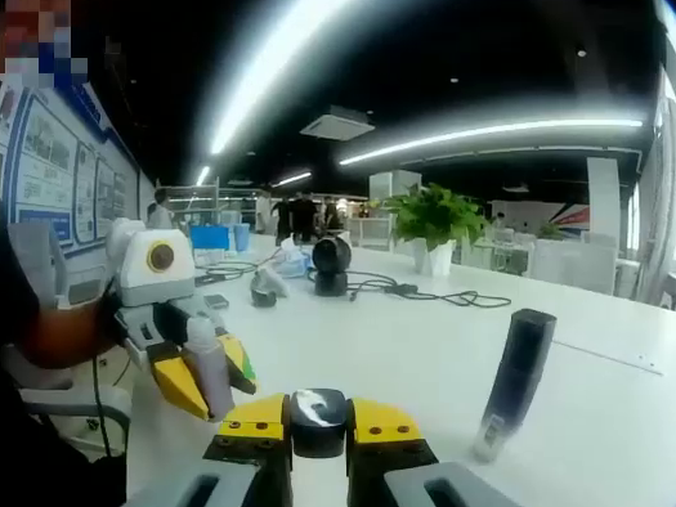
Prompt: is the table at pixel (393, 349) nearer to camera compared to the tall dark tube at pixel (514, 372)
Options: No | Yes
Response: No

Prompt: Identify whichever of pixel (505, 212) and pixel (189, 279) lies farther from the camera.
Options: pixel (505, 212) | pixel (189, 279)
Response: pixel (505, 212)

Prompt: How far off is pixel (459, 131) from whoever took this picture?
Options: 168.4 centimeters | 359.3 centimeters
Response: 359.3 centimeters

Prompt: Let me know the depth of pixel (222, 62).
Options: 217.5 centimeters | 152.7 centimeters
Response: 217.5 centimeters

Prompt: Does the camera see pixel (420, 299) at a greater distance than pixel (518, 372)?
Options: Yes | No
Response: Yes

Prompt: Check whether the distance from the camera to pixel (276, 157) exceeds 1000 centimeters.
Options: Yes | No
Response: No

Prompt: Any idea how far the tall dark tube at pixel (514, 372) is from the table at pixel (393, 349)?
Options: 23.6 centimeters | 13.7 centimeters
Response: 23.6 centimeters

